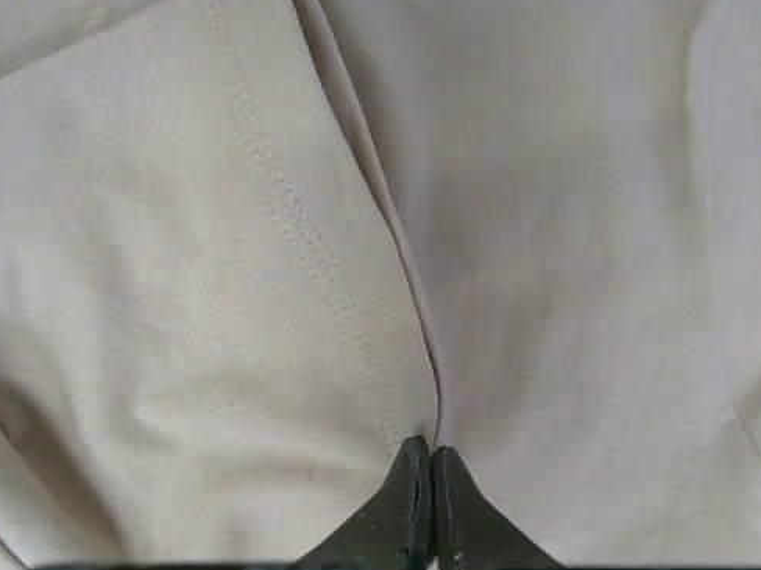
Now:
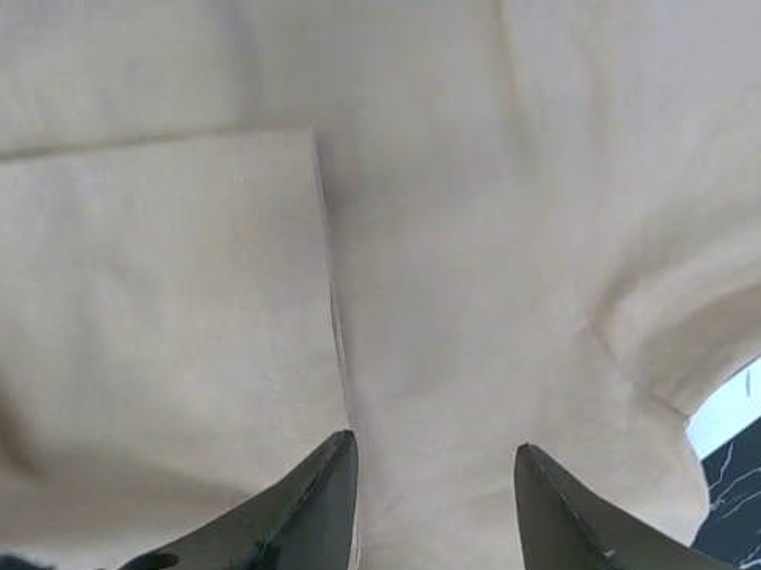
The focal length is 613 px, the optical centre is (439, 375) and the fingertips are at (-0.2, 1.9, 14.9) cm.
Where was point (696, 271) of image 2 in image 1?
out of view
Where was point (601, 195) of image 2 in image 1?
out of view
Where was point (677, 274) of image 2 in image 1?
out of view
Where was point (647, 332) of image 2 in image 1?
out of view
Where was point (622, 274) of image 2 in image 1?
out of view
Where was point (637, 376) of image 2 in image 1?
out of view
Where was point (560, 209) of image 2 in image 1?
[721, 295]
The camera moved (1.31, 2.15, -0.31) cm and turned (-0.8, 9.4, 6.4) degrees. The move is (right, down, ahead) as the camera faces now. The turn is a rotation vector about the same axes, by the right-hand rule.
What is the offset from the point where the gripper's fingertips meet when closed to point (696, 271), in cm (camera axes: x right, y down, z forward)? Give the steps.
In image 1: out of view, so can't triangulate
Depth ≈ 24.0 cm
Right of the camera = (x - centre x) × depth / focal length = (696 - 439) × 24.0 / 613 = 10.1 cm
Down from the camera = (y - centre y) × depth / focal length = (271 - 375) × 24.0 / 613 = -4.1 cm
From the fingertips = (right, down, depth) - fingertips = (10.1, -4.1, 24.0) - (-0.2, 1.9, 14.9) = (10.3, -6.0, 9.1) cm
Between the fingers? no
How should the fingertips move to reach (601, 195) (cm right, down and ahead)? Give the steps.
In image 1: out of view, so can't triangulate
Depth ≈ 22.2 cm
Right of the camera = (x - centre x) × depth / focal length = (601 - 439) × 22.2 / 613 = 5.9 cm
Down from the camera = (y - centre y) × depth / focal length = (195 - 375) × 22.2 / 613 = -6.5 cm
From the fingertips = (right, down, depth) - fingertips = (5.9, -6.5, 22.2) - (-0.2, 1.9, 14.9) = (6.1, -8.4, 7.3) cm
Between the fingers? no
